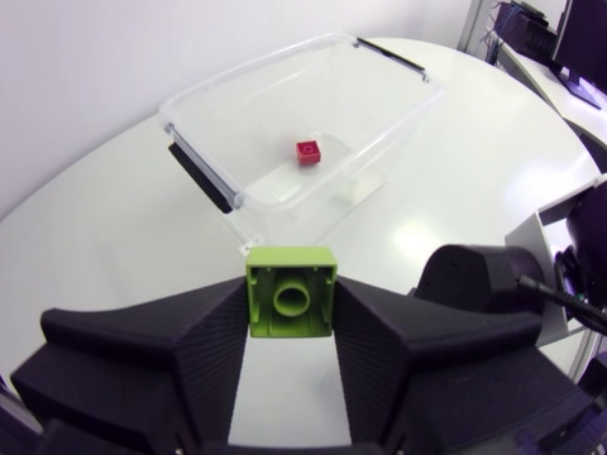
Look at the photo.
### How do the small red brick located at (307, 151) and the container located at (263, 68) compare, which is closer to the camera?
the container

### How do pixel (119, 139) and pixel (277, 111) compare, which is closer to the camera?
pixel (277, 111)

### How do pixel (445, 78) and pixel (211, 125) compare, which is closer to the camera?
pixel (211, 125)

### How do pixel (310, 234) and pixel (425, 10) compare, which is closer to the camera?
pixel (310, 234)

